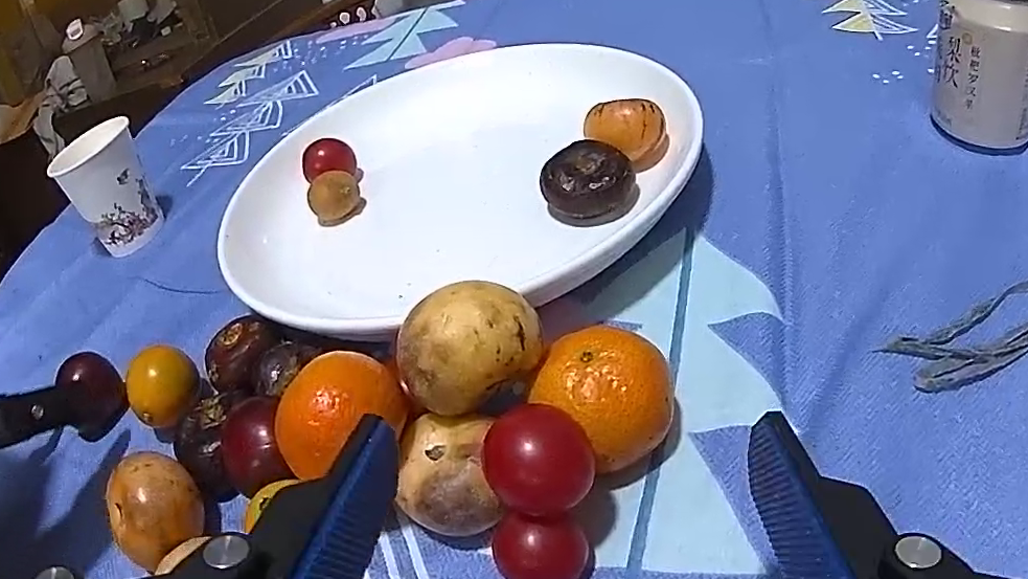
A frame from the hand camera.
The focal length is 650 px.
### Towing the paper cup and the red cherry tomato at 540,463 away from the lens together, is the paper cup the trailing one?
no

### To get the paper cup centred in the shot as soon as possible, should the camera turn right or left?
left

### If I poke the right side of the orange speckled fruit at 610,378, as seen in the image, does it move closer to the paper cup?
yes

